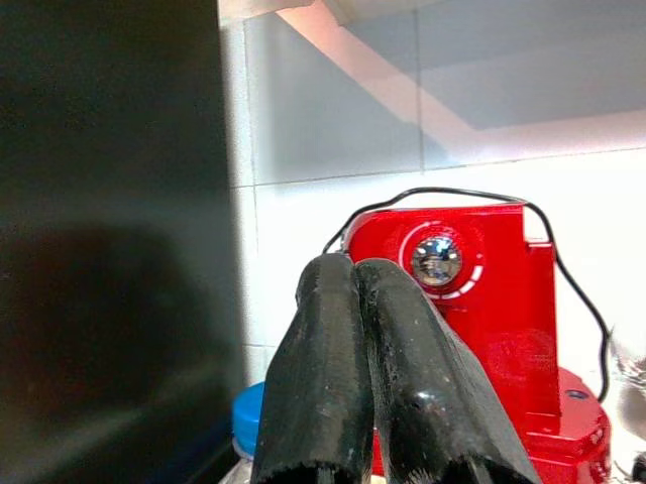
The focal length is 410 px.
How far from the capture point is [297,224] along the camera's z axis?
2.272ft

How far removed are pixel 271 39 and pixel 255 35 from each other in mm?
31

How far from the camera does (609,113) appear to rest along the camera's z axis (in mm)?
511

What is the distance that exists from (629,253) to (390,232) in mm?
326

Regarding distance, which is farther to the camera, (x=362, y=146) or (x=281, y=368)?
(x=362, y=146)

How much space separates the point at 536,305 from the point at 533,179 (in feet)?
0.778

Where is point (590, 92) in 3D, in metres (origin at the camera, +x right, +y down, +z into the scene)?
(0.343, -0.185, 0.518)

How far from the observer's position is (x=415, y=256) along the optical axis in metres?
0.393

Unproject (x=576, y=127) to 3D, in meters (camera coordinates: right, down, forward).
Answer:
(0.330, -0.143, 0.526)

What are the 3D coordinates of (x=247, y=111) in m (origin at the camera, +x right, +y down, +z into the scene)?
(-0.130, -0.219, 0.708)

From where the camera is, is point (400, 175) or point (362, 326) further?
point (400, 175)

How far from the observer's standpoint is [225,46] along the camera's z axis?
2.226 ft

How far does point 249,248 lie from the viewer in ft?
2.367

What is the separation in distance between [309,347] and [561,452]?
41.4 centimetres

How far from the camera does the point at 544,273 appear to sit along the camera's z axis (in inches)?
15.15

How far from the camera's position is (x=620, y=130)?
0.508 metres

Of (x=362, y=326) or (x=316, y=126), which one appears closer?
(x=362, y=326)

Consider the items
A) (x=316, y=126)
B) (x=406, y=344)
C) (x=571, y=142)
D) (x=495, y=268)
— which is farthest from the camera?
(x=316, y=126)

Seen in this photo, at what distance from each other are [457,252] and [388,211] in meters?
0.082

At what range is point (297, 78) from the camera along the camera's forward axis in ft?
2.194

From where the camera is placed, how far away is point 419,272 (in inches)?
15.35

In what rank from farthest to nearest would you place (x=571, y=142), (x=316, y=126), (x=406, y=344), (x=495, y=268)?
(x=316, y=126) → (x=571, y=142) → (x=495, y=268) → (x=406, y=344)

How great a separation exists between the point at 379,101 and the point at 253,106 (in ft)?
0.728
